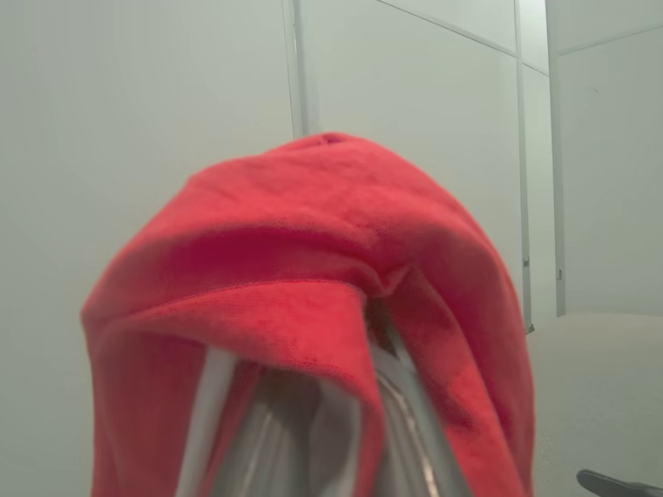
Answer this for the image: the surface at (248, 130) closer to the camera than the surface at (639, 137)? Yes
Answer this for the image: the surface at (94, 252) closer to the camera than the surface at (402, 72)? Yes
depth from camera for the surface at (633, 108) 112.5 centimetres
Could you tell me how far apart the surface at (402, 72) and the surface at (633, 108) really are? 67.4 centimetres
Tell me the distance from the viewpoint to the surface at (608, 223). 122.2 centimetres
